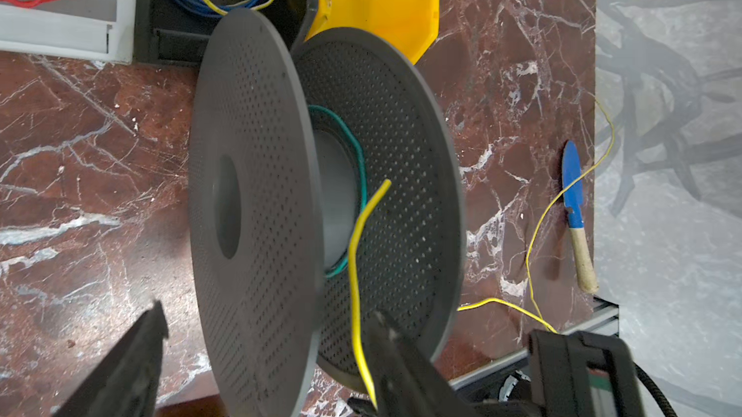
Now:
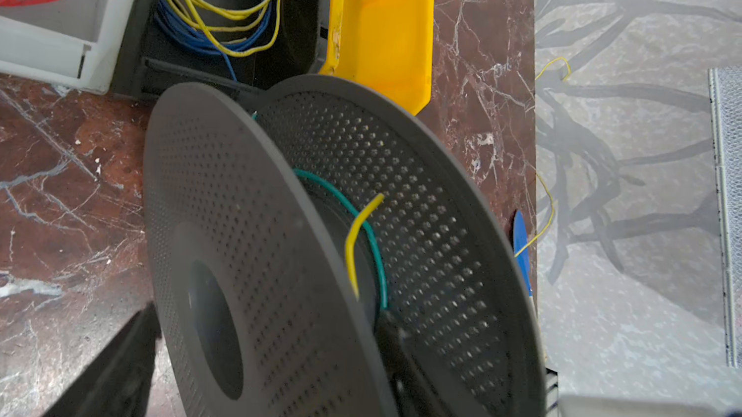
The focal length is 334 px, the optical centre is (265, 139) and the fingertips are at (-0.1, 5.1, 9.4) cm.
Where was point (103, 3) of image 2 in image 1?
out of view
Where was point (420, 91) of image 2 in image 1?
[426, 31]
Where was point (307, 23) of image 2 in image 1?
out of view
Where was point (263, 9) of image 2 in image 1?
out of view
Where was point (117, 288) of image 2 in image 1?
[161, 220]
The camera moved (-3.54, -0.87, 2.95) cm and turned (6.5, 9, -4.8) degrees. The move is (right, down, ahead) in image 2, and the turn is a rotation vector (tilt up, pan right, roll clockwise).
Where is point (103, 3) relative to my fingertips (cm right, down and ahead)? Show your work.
In image 1: out of view, so can't triangulate
Estimated depth: about 16.8 cm
Right of the camera: about -8.1 cm
Down from the camera: about -6.4 cm
Offset = (right, down, depth) - fingertips = (-8.1, -6.4, 16.8) - (-0.1, 5.1, 9.4) = (-8.0, -11.5, 7.4) cm
Is that point where the fingertips would close? no
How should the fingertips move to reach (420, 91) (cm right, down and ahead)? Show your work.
In image 1: (426, 31)
Lens distortion: small
Corrected for the turn = (426, 31) rotated by (-6.5, -9, 4.8) degrees = (368, 87)
Disparity in x = 368 - 420 = -52 px
Pixels from centre = 368 - 265 = 103 px
Depth = (focal length * move right - pixels from centre * move ahead) / disparity = (334 * (-3.54) - 103 * 2.95) / (-52) = (-1182.36 - 303.85) / (-52) = -1486.21 / (-52) = 28.6 cm
Right of the camera: about 13.2 cm
Down from the camera: about -3.8 cm
Offset = (right, down, depth) - fingertips = (13.2, -3.8, 28.6) - (-0.1, 5.1, 9.4) = (13.3, -8.9, 19.2) cm
Is that point where the fingertips would close? no
